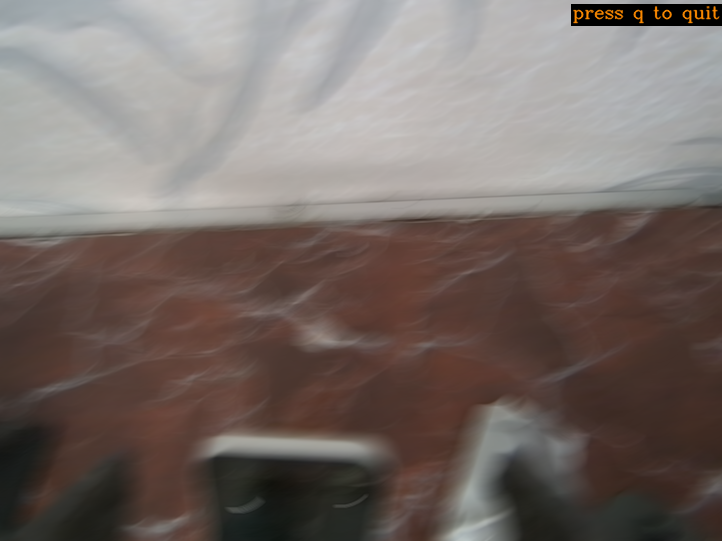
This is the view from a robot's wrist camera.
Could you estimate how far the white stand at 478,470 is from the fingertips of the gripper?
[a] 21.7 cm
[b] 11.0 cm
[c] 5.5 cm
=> [a]
